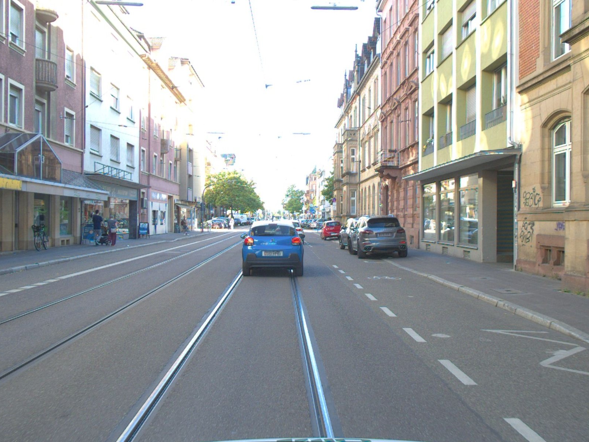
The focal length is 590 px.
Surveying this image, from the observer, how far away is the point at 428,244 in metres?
28.6

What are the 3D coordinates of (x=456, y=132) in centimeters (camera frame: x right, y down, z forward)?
(642, -336, 2360)

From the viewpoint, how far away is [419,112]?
30.3 m

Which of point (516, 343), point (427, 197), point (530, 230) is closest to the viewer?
point (516, 343)

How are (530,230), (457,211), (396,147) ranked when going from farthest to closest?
(396,147) > (457,211) > (530,230)

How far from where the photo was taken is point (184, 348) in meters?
7.17

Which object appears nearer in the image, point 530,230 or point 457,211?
point 530,230

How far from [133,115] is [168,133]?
1296cm

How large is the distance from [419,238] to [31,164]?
18.4m

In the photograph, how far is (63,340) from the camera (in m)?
7.66

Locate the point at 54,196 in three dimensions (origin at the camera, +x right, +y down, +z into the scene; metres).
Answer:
(-11.64, -1.16, 28.80)

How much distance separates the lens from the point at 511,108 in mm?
17724

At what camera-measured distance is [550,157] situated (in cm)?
1605

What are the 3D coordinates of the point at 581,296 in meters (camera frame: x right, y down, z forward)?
(5.47, 1.37, 11.36)

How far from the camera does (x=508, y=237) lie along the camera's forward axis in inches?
815

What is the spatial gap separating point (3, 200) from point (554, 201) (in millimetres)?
20580

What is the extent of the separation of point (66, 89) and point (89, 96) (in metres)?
3.58

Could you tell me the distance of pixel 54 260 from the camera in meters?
21.5

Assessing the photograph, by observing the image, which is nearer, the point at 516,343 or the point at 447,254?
the point at 516,343

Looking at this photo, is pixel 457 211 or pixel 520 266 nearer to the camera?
pixel 520 266

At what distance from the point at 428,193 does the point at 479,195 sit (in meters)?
7.71

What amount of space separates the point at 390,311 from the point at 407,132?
2514 centimetres

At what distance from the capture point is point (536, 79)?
16.2 m
